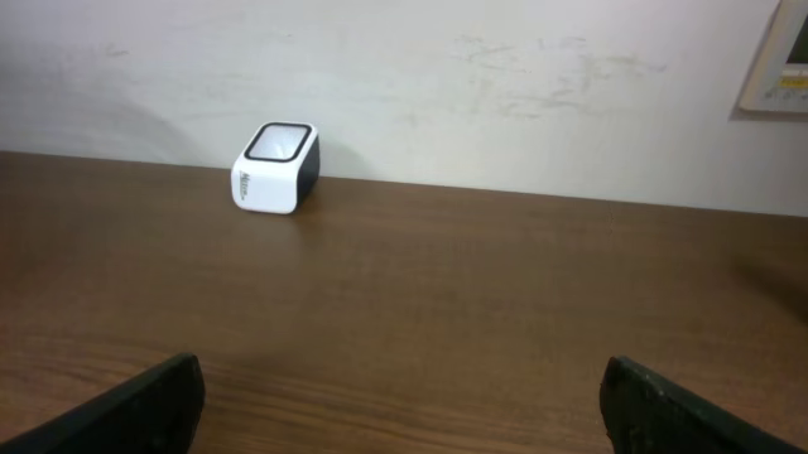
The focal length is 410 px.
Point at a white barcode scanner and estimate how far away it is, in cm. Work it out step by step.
Pixel: (275, 168)
Opposite edges: (232, 168), (318, 168)
Apparent size = 318 - 232 = 86 px
True size: about 11.5 cm
Depth = focal length * true size / apparent size = 410 * 11.5 / 86 = 54.8 cm
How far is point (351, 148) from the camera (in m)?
0.63
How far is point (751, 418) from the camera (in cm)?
28.5
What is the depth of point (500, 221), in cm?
53.6
